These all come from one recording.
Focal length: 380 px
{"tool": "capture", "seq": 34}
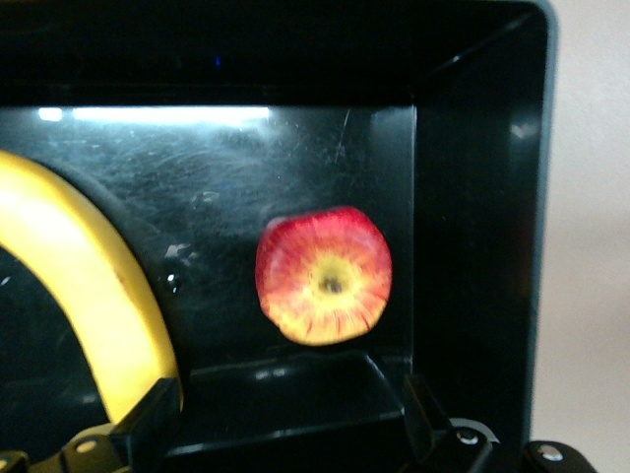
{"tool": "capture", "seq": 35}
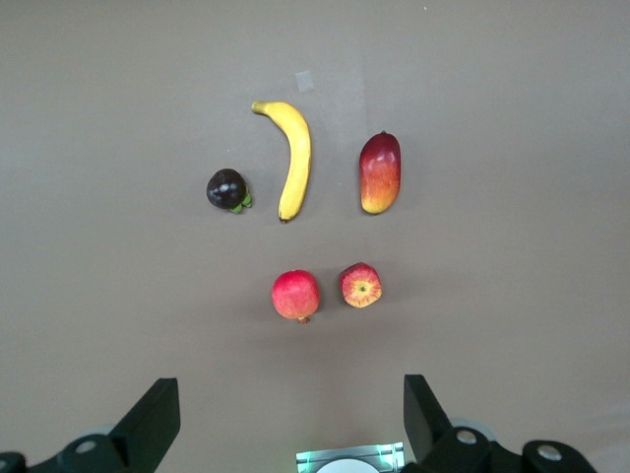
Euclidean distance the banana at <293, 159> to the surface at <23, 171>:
445mm
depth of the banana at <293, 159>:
590mm
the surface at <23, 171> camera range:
619mm
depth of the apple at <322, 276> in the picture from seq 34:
176mm
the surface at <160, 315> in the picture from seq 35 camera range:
654mm
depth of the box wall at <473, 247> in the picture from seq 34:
189mm
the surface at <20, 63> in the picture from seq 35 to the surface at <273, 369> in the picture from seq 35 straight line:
641mm
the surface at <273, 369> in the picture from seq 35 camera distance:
669mm
